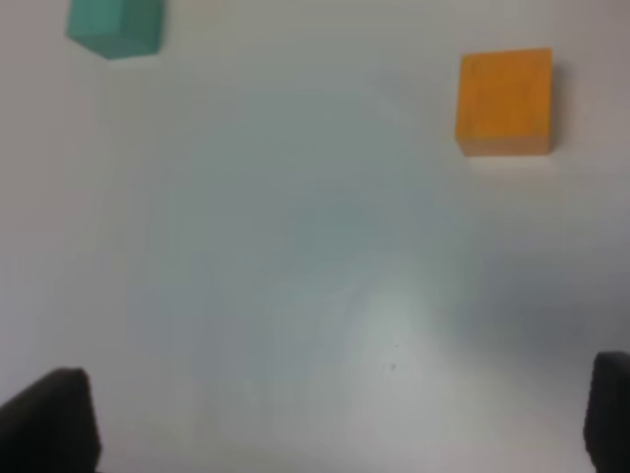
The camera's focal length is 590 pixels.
How far to the side of the end effector does the teal cube lie (millimeters)?
left: 119 mm
If the end effector travels 100 mm straight along where it's pointed, does it stop short of the teal cube?
yes
What side-to-side motion aligns the claw with the orange block (millimeters)?
right: 82 mm
Tool tip moves 90 mm along its heading. Still short of the orange block afterwards?
yes
